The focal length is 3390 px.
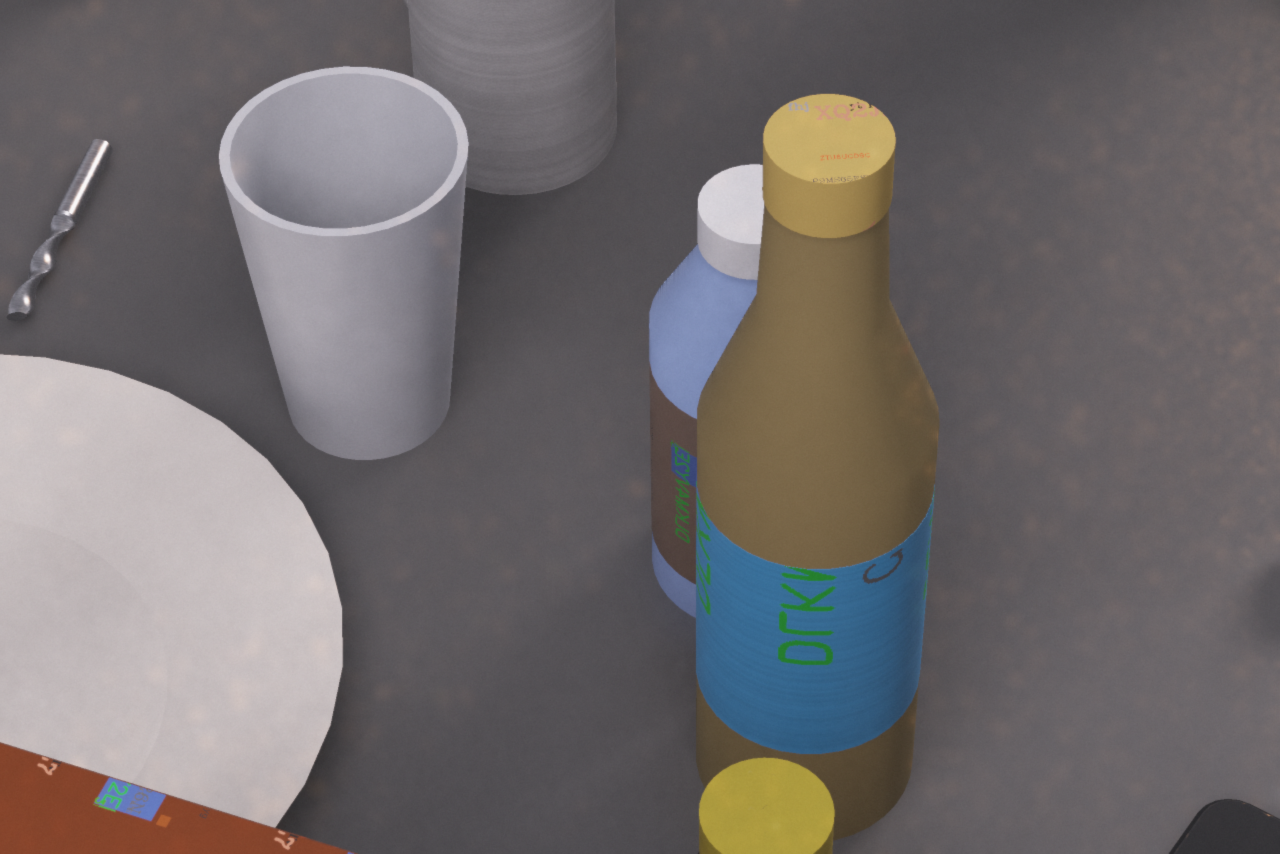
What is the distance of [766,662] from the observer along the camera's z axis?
0.865 m

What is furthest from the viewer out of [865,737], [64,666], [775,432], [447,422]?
[447,422]

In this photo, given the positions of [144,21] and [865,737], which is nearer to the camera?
[865,737]

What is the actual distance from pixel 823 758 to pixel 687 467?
91 mm

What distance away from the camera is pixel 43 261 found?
106.6 centimetres

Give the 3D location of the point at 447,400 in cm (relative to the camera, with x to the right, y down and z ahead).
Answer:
(-5.8, -0.8, 102.3)

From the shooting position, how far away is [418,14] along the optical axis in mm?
1058

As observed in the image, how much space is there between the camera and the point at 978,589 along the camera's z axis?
3.211 feet

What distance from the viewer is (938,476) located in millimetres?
1009

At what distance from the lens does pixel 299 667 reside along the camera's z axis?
0.940 meters

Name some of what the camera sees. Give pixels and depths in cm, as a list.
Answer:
- cup [357, 284]: 94.9 cm

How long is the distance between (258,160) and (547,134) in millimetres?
128

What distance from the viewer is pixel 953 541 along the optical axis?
991 millimetres

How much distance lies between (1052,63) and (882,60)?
5.7 cm

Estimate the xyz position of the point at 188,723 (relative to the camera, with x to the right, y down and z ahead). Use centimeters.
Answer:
(-12.5, 8.2, 94.0)

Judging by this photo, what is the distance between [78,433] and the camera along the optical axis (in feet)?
3.297

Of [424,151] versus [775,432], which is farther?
[424,151]

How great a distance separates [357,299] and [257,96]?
6.8 centimetres
